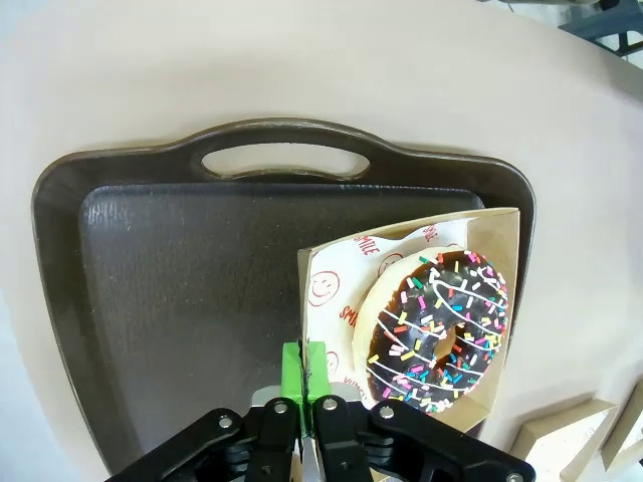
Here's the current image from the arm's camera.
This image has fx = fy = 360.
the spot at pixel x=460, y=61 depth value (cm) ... 19
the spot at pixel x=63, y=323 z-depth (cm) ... 18
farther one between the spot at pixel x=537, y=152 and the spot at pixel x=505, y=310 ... spot at pixel x=537, y=152
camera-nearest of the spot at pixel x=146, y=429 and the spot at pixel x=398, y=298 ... spot at pixel x=398, y=298
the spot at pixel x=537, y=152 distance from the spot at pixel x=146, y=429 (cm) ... 34
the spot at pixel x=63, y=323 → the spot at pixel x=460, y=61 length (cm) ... 28
